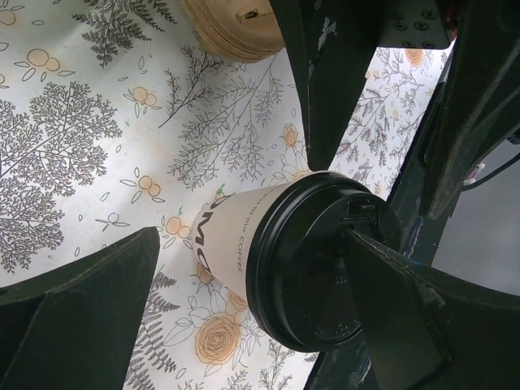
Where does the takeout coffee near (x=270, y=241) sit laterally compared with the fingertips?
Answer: right 0.8 cm
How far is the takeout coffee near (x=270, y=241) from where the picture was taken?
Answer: approximately 13.4 cm
